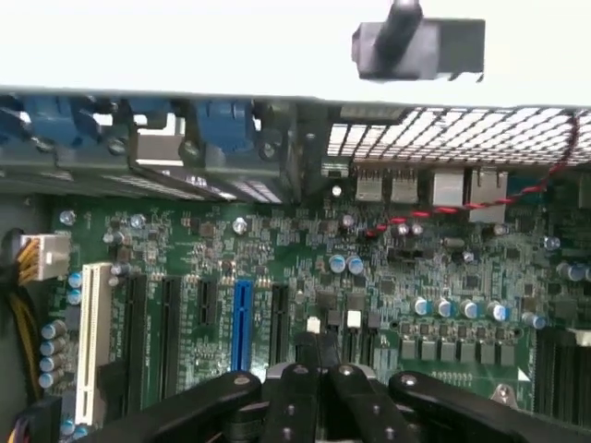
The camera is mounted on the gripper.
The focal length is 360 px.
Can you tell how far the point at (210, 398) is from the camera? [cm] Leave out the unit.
8.9
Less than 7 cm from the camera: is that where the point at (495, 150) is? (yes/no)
no
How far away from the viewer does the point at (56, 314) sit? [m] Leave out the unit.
0.210
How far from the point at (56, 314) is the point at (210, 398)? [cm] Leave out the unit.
16.9
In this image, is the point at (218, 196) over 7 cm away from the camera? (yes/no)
yes
